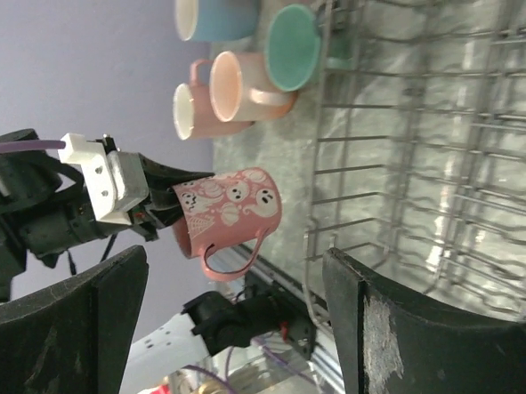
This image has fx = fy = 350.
Vertical direction in the photo, the mint green cup @ (293, 44) to the pink mug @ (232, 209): down.
Decreasing the gripper's distance from the light blue cup @ (202, 20) requires a lateral move to the left.
The light blue cup @ (202, 20) is placed, relative to the mint green cup @ (293, 44), to the left in this shot.
As viewed by the camera, the gripper fingers sit, relative to the pink mug, on the right.
In image terms, the vertical direction the light blue cup @ (202, 20) must move to reach the pink mug is down.
